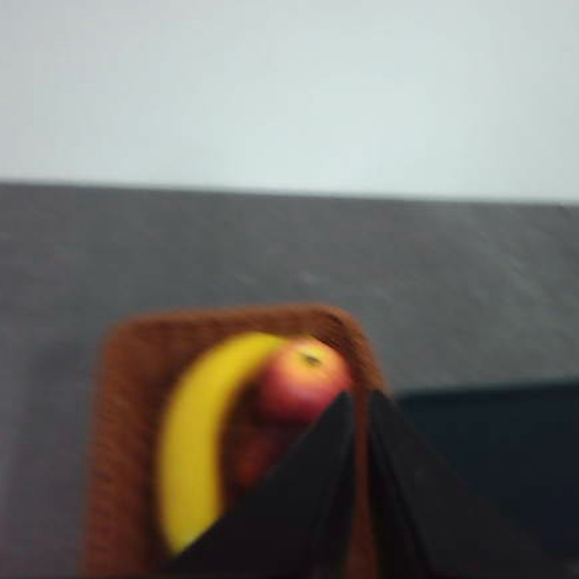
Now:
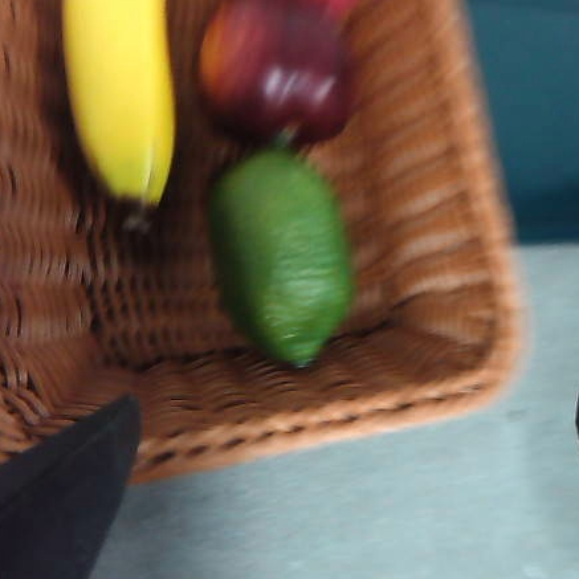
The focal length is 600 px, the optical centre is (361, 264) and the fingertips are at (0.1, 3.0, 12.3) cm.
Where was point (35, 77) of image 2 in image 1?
[137, 505]
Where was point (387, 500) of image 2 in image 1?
out of view
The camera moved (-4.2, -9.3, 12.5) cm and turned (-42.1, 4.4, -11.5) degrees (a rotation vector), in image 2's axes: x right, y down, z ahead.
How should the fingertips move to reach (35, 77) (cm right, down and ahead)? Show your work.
In image 1: (137, 505)
Lens distortion: small
With the camera's turn undone = (137, 505) rotated by (42.1, -4.4, 11.5) degrees = (79, -13)
Parallax in y = -13 - 77 = -90 px
Pixels from centre = -13 - 264 = -277 px
Depth = (focal length × move down - pixels from centre × move ahead) / parallax = (600 × (-9.3) - (-277) × 12.5) / (-90) = (-5580 - (-3462.5)) / (-90) = -2117.5 / (-90) = 23.5 cm
Right of the camera = (x - centre x) × depth / focal length = (35 - 361) × 23.5 / 600 = -12.8 cm
Down from the camera = (y - centre y) × depth / focal length = (77 - 264) × 23.5 / 600 = -7.3 cm
Offset = (right, down, depth) - fingertips = (-12.8, -7.3, 23.5) - (0.1, 3.0, 12.3) = (-12.9, -10.3, 11.2) cm
Would closing now pinch that exact spot? no
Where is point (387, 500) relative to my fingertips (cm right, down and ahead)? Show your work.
In image 1: out of view, so can't triangulate
Depth by eye ≈ 27.4 cm
Right of the camera = (x - centre x) × depth / focal length = (387 - 361) × 27.4 / 600 = 1.2 cm
Down from the camera = (y - centre y) × depth / focal length = (500 - 264) × 27.4 / 600 = 10.8 cm
Offset = (right, down, depth) - fingertips = (1.2, 10.8, 27.4) - (0.1, 3.0, 12.3) = (1.1, 7.8, 15.1) cm
Would closing now pinch that exact spot? no
